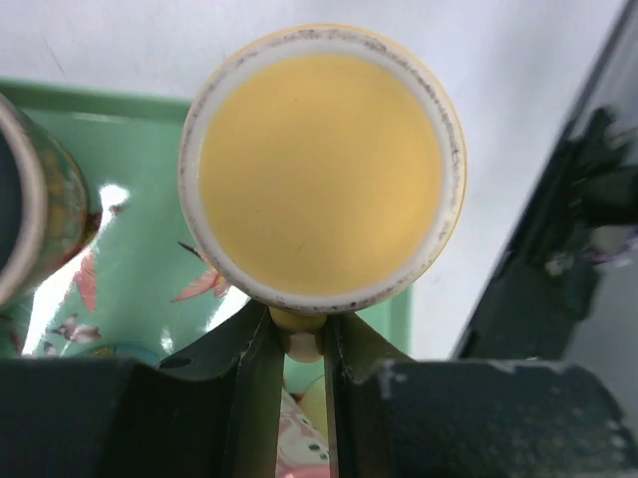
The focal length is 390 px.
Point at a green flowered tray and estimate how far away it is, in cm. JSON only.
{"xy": [138, 294], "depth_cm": 24.6}
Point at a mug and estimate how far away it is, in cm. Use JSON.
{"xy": [43, 189], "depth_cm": 12.9}
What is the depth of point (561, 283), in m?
0.414
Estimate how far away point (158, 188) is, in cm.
24.6
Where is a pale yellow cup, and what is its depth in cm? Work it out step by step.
Position in the image: (322, 149)
Edge pixels: (321, 25), (321, 314)
Span in the image = 314 − 25 = 289 px
Real span ≈ 5.5 cm
Depth = focal length × real span ÷ span in the image = 390 × 5.5 ÷ 289 = 7.4 cm
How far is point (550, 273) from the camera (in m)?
0.406
